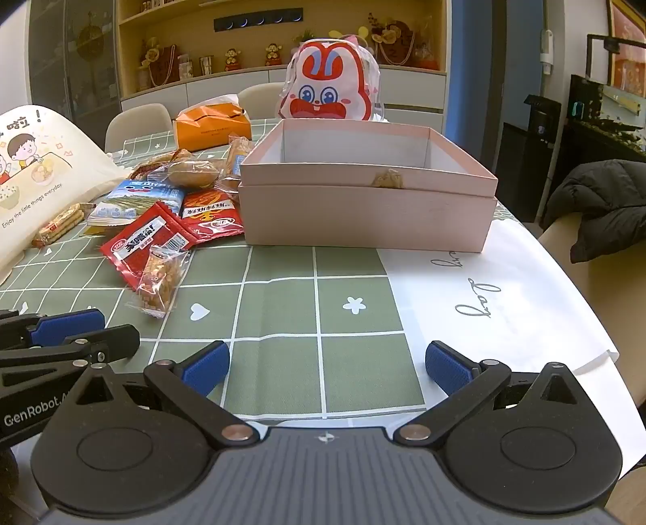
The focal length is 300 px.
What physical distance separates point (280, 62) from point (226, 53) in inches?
12.58

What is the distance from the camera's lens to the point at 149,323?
17.2 centimetres

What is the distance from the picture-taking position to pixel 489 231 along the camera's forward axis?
263 mm

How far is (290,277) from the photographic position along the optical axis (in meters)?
0.21

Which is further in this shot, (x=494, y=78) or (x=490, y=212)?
(x=494, y=78)

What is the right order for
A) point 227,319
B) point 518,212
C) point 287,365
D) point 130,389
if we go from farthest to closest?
1. point 518,212
2. point 227,319
3. point 287,365
4. point 130,389

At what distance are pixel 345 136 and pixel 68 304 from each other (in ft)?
1.20

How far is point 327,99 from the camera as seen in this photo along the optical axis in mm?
519

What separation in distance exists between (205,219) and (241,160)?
9.7 centimetres

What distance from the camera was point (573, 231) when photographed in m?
0.43

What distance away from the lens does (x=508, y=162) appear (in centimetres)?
190.6

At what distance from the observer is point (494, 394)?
0.220 feet

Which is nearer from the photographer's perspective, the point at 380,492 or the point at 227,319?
the point at 380,492

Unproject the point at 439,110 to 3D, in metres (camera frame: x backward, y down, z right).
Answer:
(-1.274, -0.806, 0.567)

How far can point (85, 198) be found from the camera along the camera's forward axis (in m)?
0.34

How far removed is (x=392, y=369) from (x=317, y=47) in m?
0.60

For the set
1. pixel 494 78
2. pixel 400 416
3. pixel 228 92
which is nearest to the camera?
pixel 400 416

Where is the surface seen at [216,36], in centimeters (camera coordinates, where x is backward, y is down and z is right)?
(-122.7, -133.0, -61.6)

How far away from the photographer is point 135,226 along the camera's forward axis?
22.5 centimetres

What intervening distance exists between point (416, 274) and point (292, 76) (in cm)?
54.4

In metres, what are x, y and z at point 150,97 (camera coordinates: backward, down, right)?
(-1.192, -0.926, -0.927)

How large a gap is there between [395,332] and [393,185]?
0.10 meters

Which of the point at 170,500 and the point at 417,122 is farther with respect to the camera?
the point at 417,122
